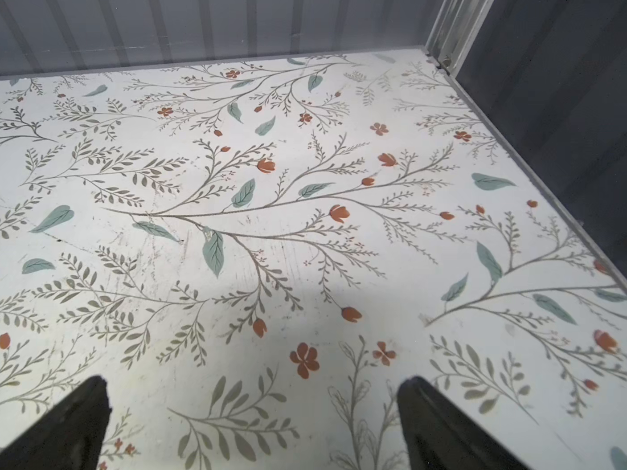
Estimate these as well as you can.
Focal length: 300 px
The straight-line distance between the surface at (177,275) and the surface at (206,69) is 26 cm.
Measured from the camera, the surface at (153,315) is 18 cm away.
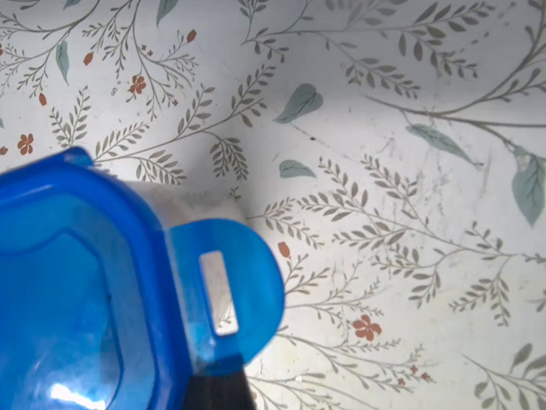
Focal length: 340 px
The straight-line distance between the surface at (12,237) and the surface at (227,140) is 15 cm.
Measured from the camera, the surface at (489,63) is 21 cm away.
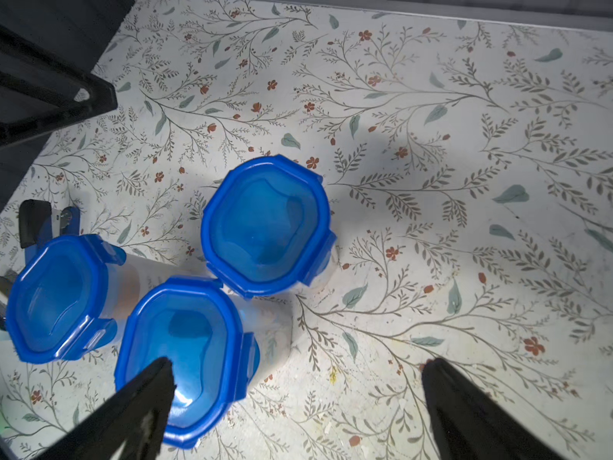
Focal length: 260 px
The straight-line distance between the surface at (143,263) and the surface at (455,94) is 39 cm.
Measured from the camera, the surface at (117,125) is 44 cm away.
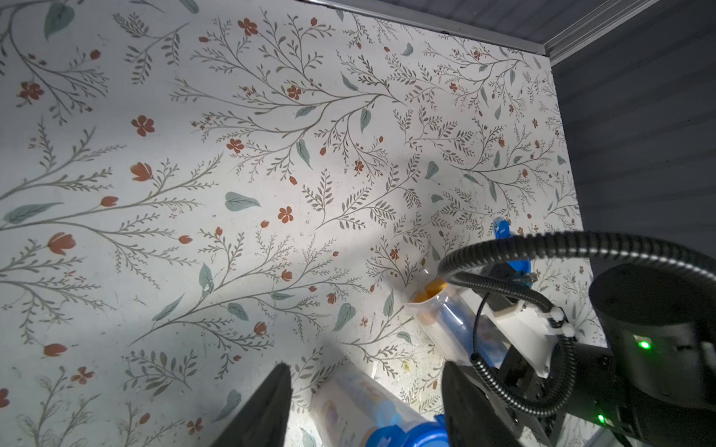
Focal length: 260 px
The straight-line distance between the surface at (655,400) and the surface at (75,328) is 41 cm.
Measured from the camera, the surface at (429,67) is 40 cm away.
